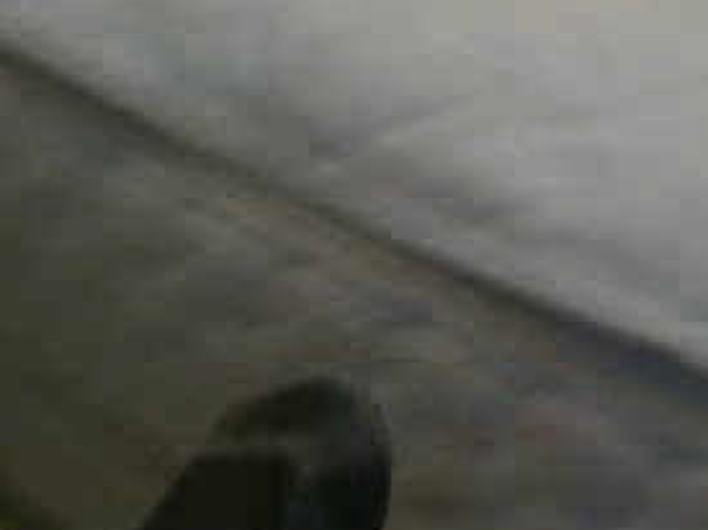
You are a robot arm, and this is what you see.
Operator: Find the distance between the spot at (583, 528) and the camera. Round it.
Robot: Maybe 42 centimetres.
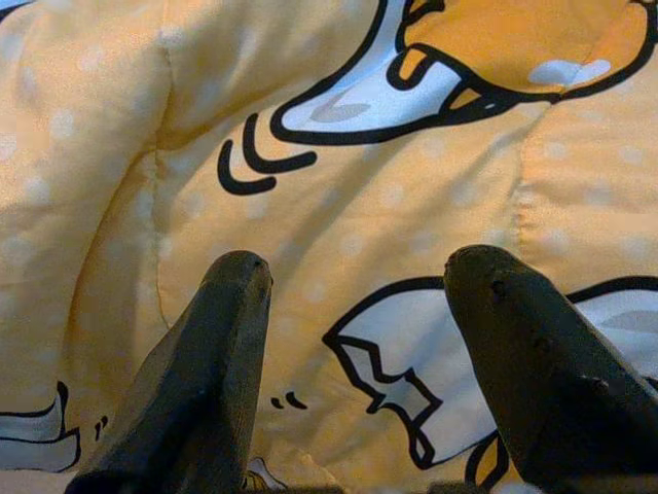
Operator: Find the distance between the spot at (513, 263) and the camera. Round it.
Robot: Maybe 9 centimetres.
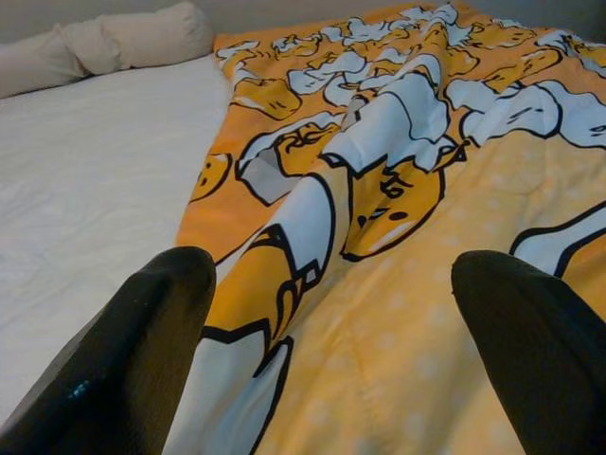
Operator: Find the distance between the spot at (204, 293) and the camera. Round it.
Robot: Maybe 10 centimetres.
